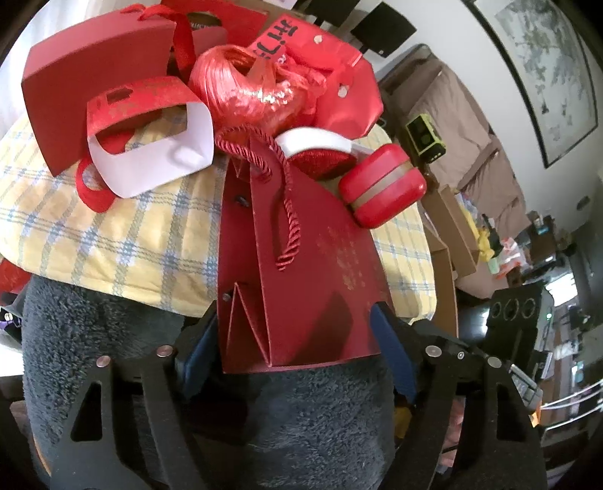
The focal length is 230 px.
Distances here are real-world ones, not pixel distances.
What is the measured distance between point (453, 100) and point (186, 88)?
108.2 centimetres

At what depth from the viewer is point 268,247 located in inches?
4.13

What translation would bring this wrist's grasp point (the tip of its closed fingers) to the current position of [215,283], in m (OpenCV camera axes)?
(-0.053, -0.009, 0.009)

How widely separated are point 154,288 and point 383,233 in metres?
0.248

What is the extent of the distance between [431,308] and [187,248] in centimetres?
29.1

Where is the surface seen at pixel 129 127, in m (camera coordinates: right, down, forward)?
(-0.146, -0.099, 0.142)

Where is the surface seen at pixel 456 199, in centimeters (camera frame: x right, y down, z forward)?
(77.8, -21.4, 94.4)

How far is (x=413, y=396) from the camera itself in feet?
0.194

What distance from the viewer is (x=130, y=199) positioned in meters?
0.130

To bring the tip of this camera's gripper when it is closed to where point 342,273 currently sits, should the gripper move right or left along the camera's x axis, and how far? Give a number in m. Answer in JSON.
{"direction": "right", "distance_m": 0.028}

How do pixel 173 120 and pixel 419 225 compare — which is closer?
pixel 173 120

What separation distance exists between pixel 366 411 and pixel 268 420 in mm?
91

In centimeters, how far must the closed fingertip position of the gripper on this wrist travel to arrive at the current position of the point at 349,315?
3.3

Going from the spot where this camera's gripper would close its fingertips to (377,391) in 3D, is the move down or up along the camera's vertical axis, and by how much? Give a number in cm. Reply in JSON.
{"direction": "down", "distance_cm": 9.9}

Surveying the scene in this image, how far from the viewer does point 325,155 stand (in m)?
0.189

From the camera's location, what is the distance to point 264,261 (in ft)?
0.323

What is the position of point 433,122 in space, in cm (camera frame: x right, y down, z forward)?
(56.5, -50.8, 76.4)

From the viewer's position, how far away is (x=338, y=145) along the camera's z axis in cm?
19.1

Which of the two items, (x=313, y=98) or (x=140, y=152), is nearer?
(x=140, y=152)

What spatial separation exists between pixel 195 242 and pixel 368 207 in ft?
0.504

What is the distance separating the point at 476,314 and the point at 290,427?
7.868ft

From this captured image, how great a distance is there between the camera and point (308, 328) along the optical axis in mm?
100

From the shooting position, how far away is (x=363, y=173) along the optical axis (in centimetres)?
20.4

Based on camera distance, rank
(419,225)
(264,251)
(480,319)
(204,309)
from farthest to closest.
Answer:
(480,319) > (419,225) > (204,309) > (264,251)

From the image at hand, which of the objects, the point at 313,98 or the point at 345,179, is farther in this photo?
the point at 345,179

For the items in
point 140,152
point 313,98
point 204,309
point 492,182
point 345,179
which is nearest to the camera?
point 204,309

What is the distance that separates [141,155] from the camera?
0.482 feet
